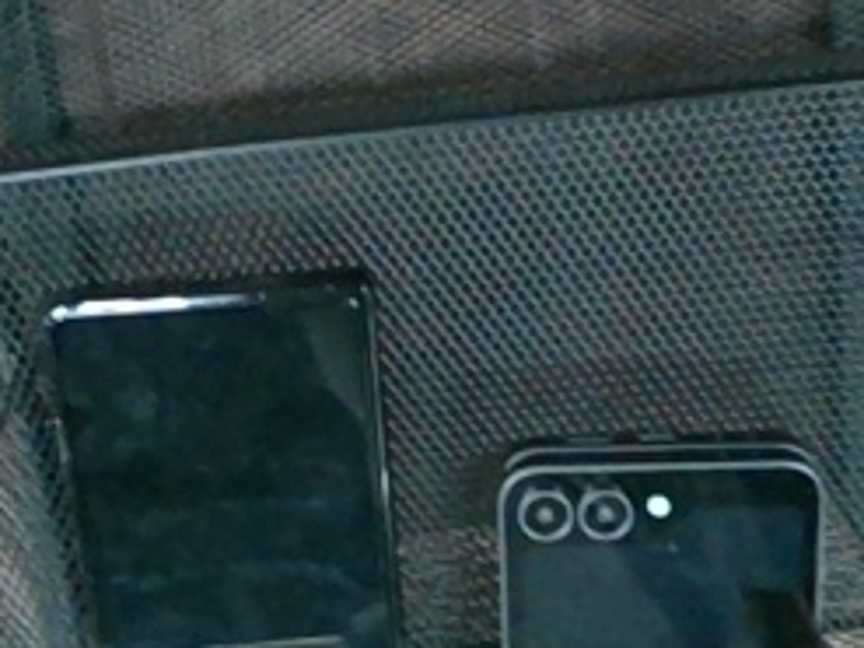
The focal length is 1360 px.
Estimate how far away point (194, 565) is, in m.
0.315
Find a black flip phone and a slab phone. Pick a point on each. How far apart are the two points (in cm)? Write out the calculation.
Black flip phone: at (652, 618), depth ≈ 30.3 cm
Slab phone: at (229, 576), depth ≈ 31.6 cm
Gap across the image ≈ 9.7 cm
Depth gap = 31.6 - 30.3 = 1.3 cm
Straight-line distance = √(gap across the image² + depth gap²) = √(9.7² + 1.3²) = 9.8 cm
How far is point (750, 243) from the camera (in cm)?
42.5
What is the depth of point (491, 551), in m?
0.332
